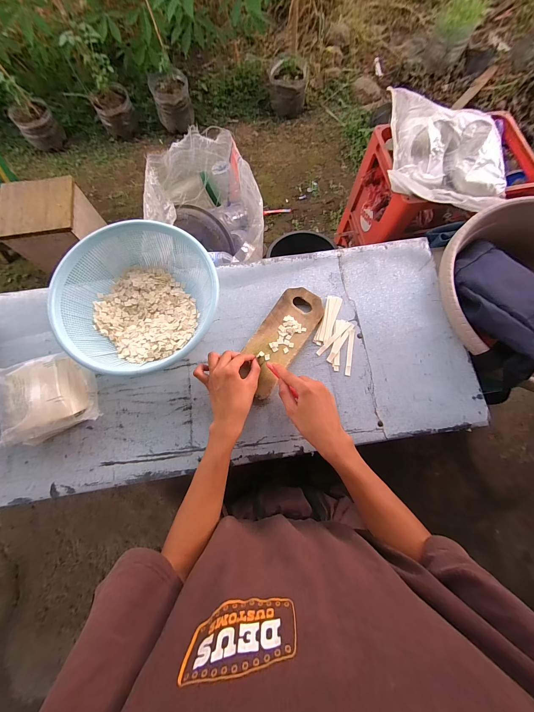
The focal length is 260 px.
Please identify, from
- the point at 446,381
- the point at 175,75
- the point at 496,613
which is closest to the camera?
the point at 496,613

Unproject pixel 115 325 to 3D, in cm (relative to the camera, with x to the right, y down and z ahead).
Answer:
(-30.0, -6.1, 51.2)

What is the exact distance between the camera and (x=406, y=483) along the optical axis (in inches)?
45.03

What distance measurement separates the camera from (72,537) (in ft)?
3.66

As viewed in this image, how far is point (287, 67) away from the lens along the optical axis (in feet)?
5.34

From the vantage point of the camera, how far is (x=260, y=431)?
0.48 meters

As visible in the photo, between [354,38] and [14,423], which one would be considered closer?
[14,423]

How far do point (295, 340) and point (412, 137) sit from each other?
0.59 meters

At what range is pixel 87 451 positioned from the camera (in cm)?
47.4

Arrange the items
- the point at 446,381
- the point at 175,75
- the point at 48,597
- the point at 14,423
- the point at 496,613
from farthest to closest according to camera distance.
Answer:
the point at 175,75 > the point at 48,597 > the point at 446,381 > the point at 14,423 > the point at 496,613

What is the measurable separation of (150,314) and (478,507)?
4.907 ft

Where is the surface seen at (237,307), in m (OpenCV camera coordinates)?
(-0.062, -0.101, 0.543)

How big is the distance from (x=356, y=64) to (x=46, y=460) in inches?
111.18

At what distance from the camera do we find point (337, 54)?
71.25 inches

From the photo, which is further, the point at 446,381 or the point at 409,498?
the point at 409,498

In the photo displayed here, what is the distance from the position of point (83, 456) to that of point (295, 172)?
1965 millimetres

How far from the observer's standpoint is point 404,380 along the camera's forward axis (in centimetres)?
50.0

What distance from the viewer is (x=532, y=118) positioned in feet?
5.06

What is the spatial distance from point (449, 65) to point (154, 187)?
2.17 meters

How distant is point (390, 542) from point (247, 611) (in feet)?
0.75

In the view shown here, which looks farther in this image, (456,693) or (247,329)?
(247,329)

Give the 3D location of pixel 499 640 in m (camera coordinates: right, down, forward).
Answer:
(0.195, 0.239, 0.218)

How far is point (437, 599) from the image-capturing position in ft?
0.85
